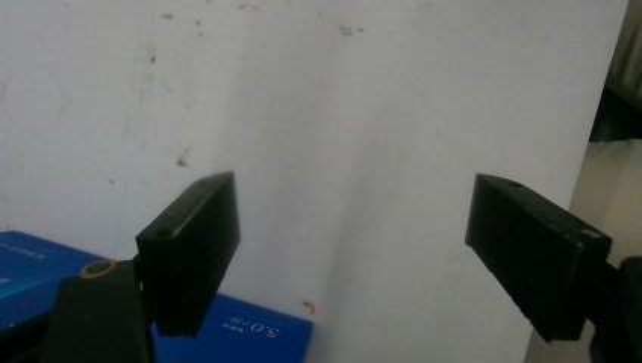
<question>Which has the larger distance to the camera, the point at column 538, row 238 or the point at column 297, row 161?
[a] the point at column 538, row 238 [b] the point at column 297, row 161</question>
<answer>b</answer>
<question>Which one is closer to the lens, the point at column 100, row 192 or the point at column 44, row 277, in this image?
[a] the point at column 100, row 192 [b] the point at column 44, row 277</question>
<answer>b</answer>
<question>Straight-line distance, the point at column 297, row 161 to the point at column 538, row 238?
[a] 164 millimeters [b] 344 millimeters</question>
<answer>a</answer>
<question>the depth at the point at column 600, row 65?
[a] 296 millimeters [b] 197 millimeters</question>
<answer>b</answer>
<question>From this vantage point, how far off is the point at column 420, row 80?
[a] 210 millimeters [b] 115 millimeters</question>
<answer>a</answer>
